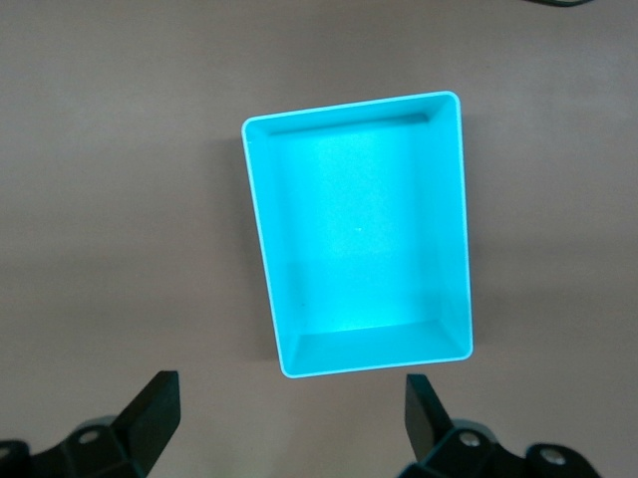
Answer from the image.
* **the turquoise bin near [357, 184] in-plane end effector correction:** Right 65 millimeters, then up 93 millimeters.
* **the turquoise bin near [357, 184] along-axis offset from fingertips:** 388 millimeters.
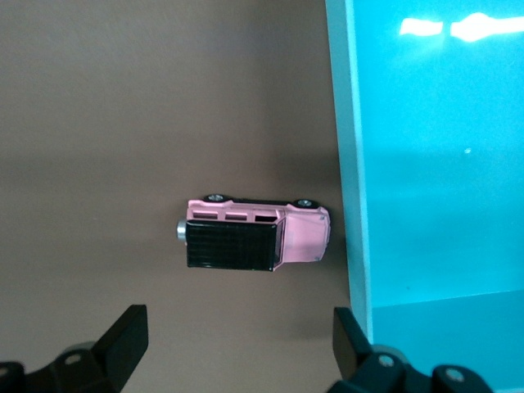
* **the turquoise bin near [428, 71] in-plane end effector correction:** Right 146 millimeters, then up 151 millimeters.
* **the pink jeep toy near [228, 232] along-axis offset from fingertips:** 90 millimeters.
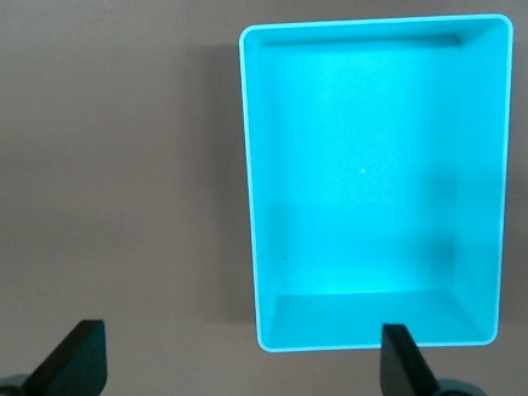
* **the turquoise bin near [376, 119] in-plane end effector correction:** Right 125 millimeters, then up 63 millimeters.
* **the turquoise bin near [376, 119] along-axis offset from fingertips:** 375 millimeters.
